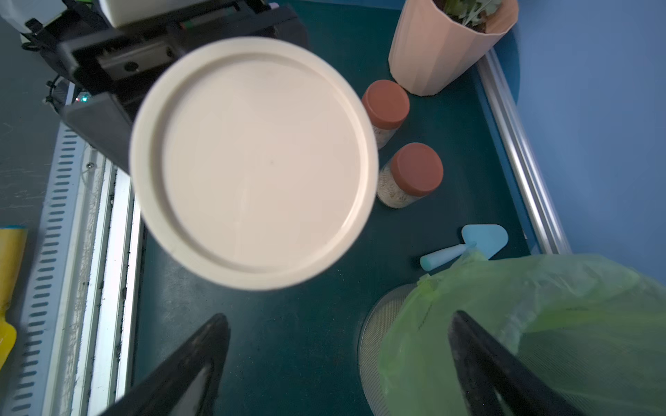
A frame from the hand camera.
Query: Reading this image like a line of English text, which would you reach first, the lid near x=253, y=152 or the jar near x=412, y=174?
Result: The lid
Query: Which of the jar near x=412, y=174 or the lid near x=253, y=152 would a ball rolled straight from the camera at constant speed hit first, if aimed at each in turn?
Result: The lid
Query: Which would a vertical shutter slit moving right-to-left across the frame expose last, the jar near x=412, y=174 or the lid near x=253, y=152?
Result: The lid
